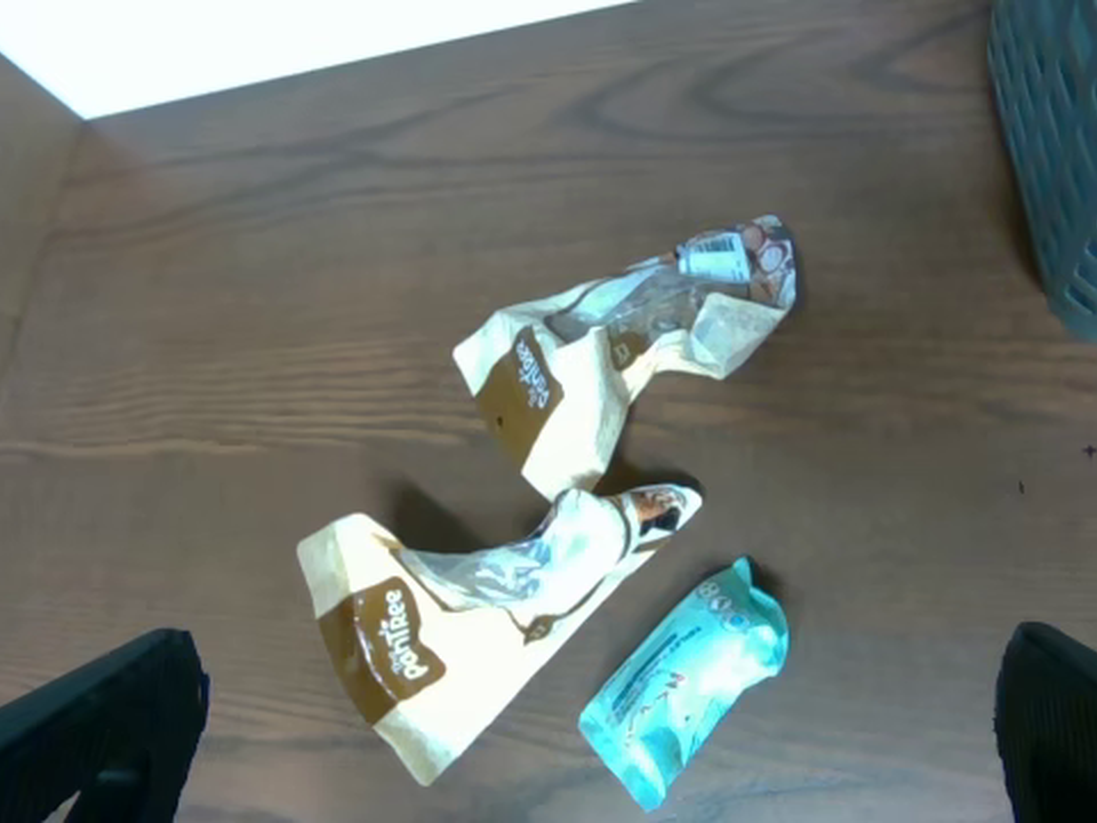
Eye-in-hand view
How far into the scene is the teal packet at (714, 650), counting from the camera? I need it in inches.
The depth at the teal packet at (714, 650) is 13.9 inches.
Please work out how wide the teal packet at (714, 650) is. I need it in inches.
The teal packet at (714, 650) is roughly 2.0 inches across.
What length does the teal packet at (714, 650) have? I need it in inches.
Judging from the image, the teal packet at (714, 650) is about 4.4 inches long.
